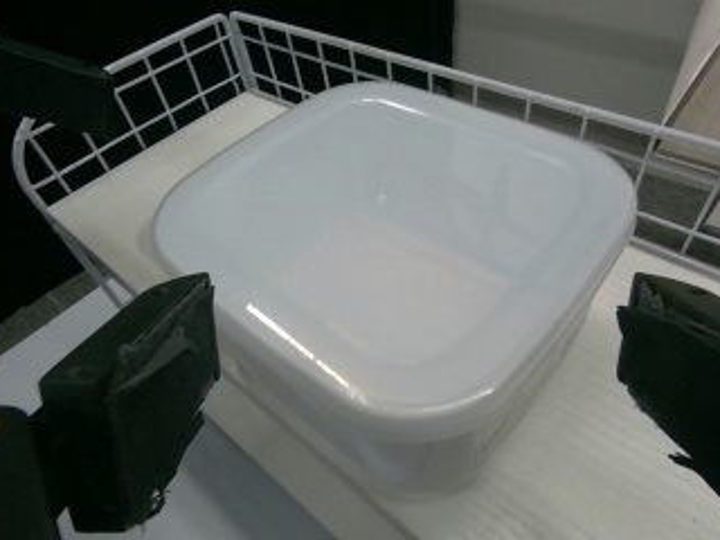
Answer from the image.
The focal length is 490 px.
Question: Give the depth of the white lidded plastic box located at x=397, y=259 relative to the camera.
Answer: 0.131 m.

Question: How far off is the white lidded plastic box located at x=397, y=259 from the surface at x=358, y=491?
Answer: 0.079 m.

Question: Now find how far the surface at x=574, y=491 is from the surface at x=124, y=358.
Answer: 0.135 m.

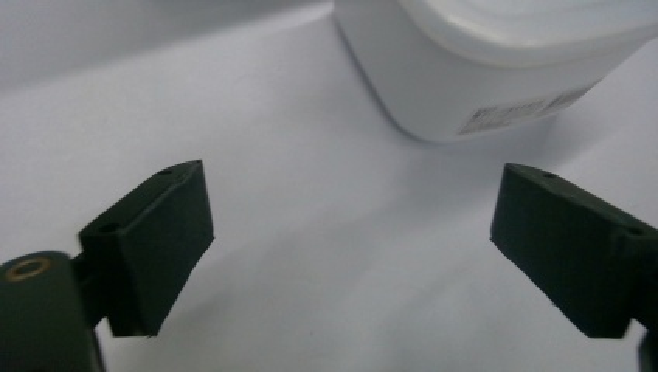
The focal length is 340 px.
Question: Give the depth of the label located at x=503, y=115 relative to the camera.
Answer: 0.150 m.

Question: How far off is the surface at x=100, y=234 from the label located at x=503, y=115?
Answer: 0.155 m.

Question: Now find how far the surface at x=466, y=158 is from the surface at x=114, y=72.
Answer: 0.172 m.

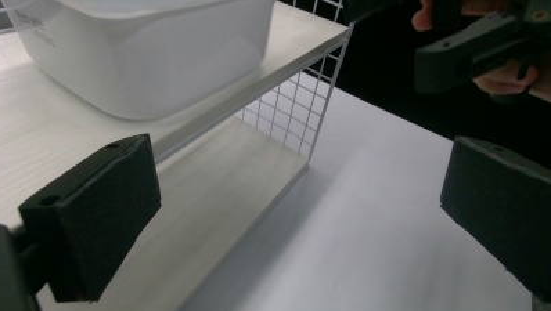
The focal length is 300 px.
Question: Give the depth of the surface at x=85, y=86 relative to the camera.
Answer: 0.142 m.

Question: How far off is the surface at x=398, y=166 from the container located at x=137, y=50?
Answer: 0.422 m.

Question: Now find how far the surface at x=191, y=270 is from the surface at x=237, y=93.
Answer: 0.191 m.

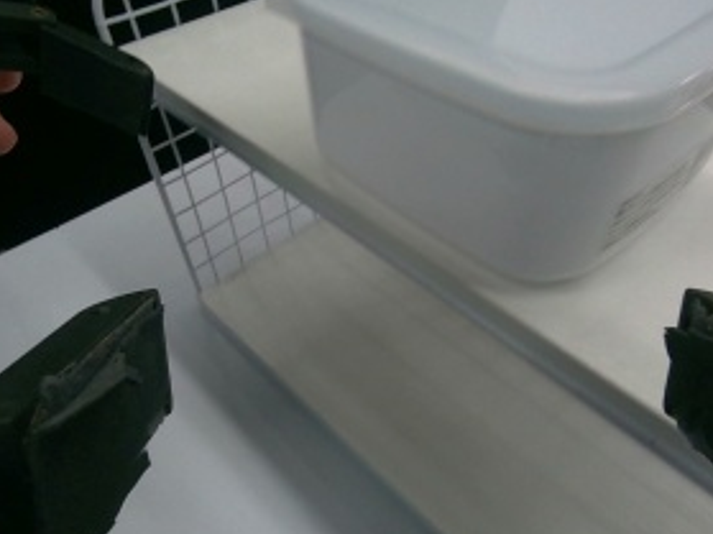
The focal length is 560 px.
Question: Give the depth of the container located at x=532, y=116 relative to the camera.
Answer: 0.118 m.

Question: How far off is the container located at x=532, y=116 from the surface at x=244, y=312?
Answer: 0.322 m.

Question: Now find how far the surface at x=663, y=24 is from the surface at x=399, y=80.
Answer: 0.076 m.

